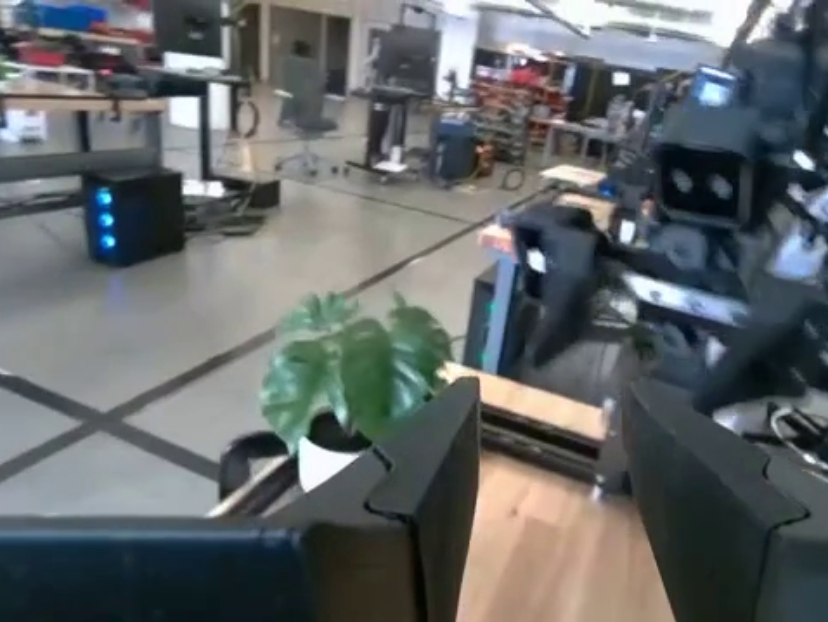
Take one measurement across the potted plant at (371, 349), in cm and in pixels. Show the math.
Actual size ≈ 17.0 cm
Opposite edges: (269, 422), (426, 311)
Size in the image = √((426 − 269)² + (422 − 311)²) = 192 px
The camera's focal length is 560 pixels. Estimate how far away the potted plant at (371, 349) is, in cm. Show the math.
Depth = focal length × actual size ÷ size in the image = 560 × 17.0 ÷ 192 = 49.6 cm
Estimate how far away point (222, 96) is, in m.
4.108
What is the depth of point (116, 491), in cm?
168.7
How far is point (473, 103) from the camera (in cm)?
560.8
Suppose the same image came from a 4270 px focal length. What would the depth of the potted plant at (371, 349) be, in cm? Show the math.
Depth = focal length × actual size ÷ size in the image = 4270 × 17.0 ÷ 192 = 378.1 cm
